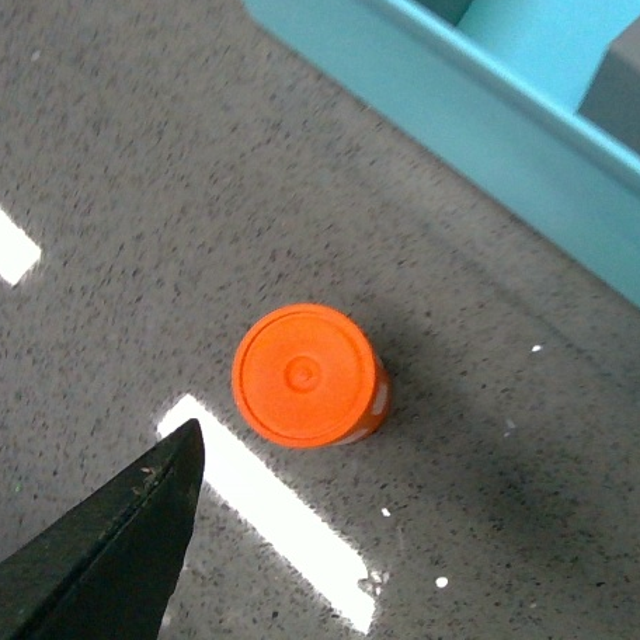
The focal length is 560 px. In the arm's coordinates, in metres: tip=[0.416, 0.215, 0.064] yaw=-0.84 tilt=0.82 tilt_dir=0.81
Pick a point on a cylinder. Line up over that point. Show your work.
Cylinder: pixel (308, 376)
Spot straight below the gripper: (419, 460)
Error right in the picture ≈ -0.034 m
Error up in the picture ≈ 0.021 m
Picture right, in the arm's axes = (cos(yaw), sin(yaw)) = (cos(-0.84), sin(-0.84)) = (0.667, -0.745)
Picture up, in the arm's axes = (-sin(yaw), cos(yaw)) = (0.745, 0.667)
Move = error right × picture right + error up × picture up = -0.034 × (0.667, -0.745) + 0.021 × (0.745, 0.667) = (-0.007, 0.039) m
New position = tip + move = (0.416, 0.215) + (-0.007, 0.039) = (0.409, 0.254) m
Distance to move = √((-0.007)² + 0.039²) = 0.040 m
Lined up already (within 0.02 m)? 0.040 ≥ 0.02, so no
